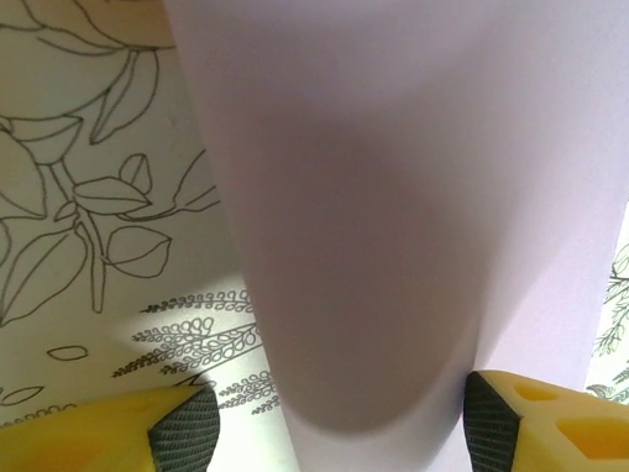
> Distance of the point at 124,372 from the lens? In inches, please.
About 3.2 inches from the camera.
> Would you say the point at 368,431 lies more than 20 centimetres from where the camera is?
No.
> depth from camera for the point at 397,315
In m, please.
0.093 metres or so.
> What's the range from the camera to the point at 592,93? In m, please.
It's about 0.087 metres away.
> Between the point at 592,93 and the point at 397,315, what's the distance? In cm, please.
roughly 5.5 centimetres
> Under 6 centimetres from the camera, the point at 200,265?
No.
